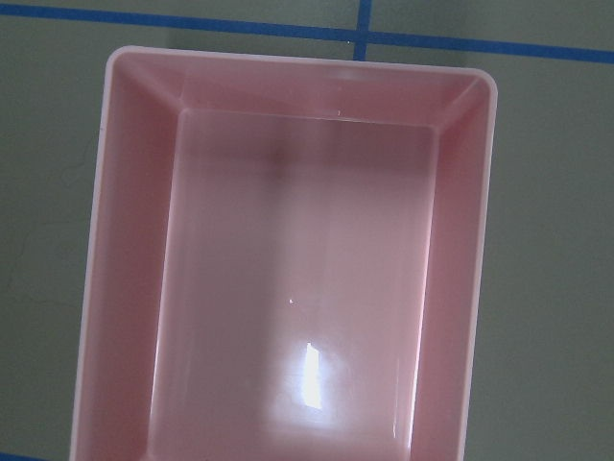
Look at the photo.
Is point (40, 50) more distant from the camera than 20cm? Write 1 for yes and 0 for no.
1
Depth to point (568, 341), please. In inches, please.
14in
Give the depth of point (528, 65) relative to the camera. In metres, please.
0.36m
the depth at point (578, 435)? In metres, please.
0.36m
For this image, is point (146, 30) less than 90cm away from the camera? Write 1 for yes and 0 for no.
1
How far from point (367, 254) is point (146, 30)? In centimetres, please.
27cm
